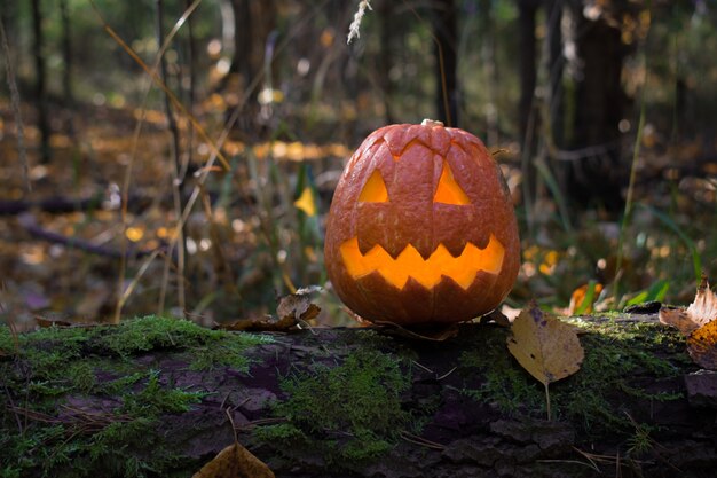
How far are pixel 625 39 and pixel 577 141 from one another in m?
1.82

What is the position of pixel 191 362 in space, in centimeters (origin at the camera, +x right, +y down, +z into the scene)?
(-37, 28, 148)

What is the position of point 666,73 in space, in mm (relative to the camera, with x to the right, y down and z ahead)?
(4356, -2336, 9312)

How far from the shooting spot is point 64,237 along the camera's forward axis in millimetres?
4625

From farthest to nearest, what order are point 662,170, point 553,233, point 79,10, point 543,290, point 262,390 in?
1. point 79,10
2. point 662,170
3. point 553,233
4. point 543,290
5. point 262,390

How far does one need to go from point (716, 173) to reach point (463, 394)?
7.00 m

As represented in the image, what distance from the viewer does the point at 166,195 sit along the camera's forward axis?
5254mm

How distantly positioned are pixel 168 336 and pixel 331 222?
19.4 inches

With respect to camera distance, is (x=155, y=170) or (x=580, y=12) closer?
(x=580, y=12)

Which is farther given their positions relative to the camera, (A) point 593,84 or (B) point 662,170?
(B) point 662,170

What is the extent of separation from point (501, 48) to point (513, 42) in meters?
0.90

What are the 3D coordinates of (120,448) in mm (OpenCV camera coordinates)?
(-463, 408, 1280)

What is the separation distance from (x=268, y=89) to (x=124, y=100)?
15.5m

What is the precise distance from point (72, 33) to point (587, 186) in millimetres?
16431

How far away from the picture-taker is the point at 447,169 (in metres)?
1.65

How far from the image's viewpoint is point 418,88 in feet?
33.4

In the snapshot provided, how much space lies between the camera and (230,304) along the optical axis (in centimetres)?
379

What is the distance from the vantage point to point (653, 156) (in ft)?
28.8

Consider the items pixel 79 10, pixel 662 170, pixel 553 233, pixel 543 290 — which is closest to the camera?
pixel 543 290

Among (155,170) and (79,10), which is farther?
(79,10)

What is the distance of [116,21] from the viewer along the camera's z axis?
56.1 feet

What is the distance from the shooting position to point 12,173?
27.4 feet

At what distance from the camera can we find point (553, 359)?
4.83 ft
